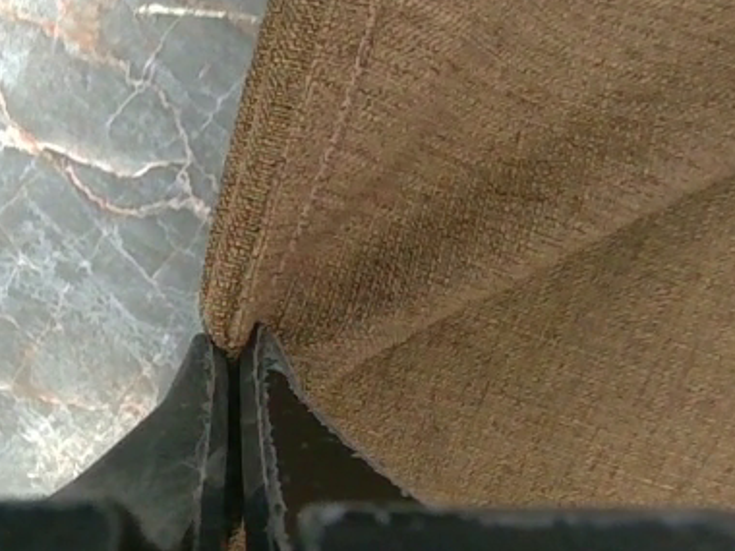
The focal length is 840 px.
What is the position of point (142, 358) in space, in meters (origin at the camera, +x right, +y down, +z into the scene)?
(-0.051, 0.019, 0.185)

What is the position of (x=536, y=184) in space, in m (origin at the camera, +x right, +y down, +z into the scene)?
(0.033, -0.018, 0.174)

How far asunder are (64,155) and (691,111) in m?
0.129

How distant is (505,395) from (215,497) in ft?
0.390

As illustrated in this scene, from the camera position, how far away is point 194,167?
0.177 meters

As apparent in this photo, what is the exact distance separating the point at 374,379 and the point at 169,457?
9.9 centimetres

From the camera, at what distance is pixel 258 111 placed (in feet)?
0.512

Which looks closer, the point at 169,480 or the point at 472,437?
the point at 169,480

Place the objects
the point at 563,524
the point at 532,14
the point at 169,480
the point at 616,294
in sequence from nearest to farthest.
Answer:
the point at 563,524, the point at 169,480, the point at 532,14, the point at 616,294

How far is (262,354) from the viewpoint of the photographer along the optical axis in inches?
5.02

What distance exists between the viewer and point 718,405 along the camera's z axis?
0.656 feet

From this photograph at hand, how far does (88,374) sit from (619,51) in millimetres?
131

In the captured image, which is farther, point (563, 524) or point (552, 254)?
point (552, 254)

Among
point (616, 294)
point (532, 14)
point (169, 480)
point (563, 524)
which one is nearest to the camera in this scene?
point (563, 524)

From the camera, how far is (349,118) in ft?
0.528

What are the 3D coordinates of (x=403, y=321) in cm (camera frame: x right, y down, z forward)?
(0.7, 1.0, 17.6)

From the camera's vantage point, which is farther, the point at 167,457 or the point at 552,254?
the point at 552,254

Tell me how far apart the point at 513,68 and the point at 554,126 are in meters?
0.015

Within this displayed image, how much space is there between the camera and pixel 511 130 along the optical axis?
17.1 centimetres

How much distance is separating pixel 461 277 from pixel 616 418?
5.2 cm

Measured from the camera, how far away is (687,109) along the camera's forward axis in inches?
6.91

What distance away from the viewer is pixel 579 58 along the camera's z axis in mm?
169

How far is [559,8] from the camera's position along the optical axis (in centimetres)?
16.6
